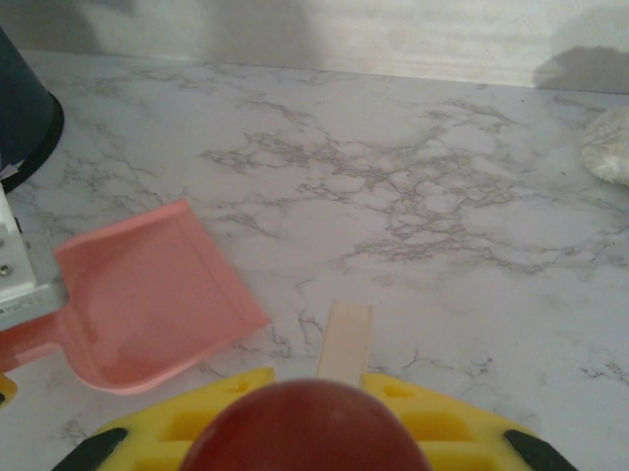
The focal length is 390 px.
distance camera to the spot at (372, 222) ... 361 mm
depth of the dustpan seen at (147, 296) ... 316 mm
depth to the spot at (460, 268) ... 330 mm
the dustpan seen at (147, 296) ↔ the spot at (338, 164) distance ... 220 mm
